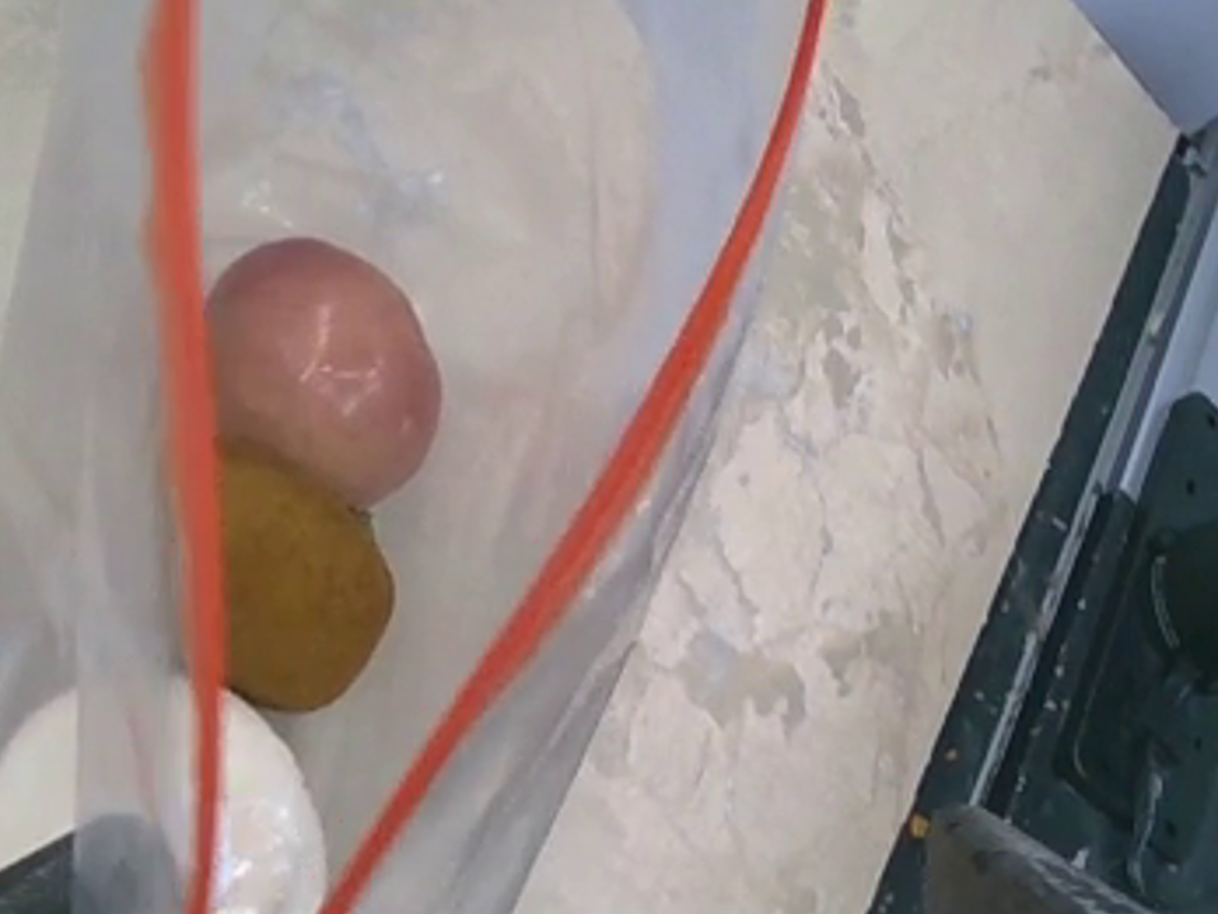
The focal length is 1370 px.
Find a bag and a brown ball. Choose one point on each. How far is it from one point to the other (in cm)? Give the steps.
Bag: pixel (530, 148), depth ~ 42.4 cm
Brown ball: pixel (299, 583), depth ~ 29.8 cm
Offset in the image plane ~ 14.4 cm
Depth offset = 42.4 - 29.8 = 12.6 cm
Straight-line distance = sqrt(offset in the image plane**2 + depth offset**2) = sqrt(14.4**2 + 12.6**2) = 19.1 cm
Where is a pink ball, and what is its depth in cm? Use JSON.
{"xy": [320, 365], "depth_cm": 29.7}
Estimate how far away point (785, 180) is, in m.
0.49
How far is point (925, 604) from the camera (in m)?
0.48
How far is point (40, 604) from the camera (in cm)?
30.8
